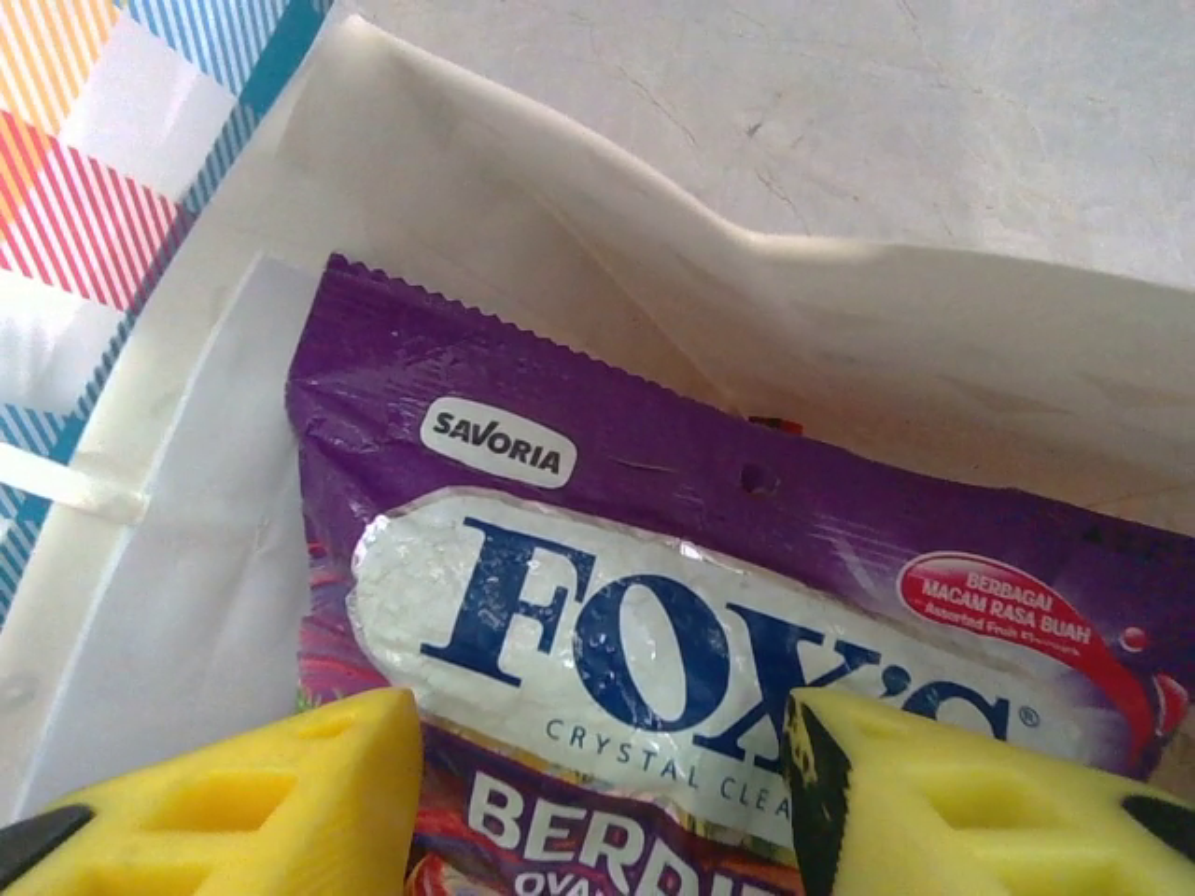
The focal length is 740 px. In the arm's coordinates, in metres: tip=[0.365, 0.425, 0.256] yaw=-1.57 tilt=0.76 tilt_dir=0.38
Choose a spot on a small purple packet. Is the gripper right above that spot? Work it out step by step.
Small purple packet: at (604, 568)
Where the gripper would land: (604, 725)
Gap right in the image ~ -0.001 m
Gap up in the image ~ 0.021 m
Image right, in the arm's axes = (cos(yaw), sin(yaw)) = (cos(-1.57), sin(-1.57)) = (0.001, -1.000)
Image up, in the arm's axes = (-sin(yaw), cos(yaw)) = (1.000, 0.001)
Move = gap right * image right + gap up * image up = -0.001 * (0.001, -1.000) + 0.021 * (1.000, 0.001) = (0.021, 0.001) m
Goal = tip + move = (0.365, 0.425) + (0.021, 0.001) = (0.386, 0.426) m
Distance to move = sqrt(0.021**2 + 0.001**2) = 0.021 m
Lined up (within 0.02 m)? 0.021 >= 0.02, so no
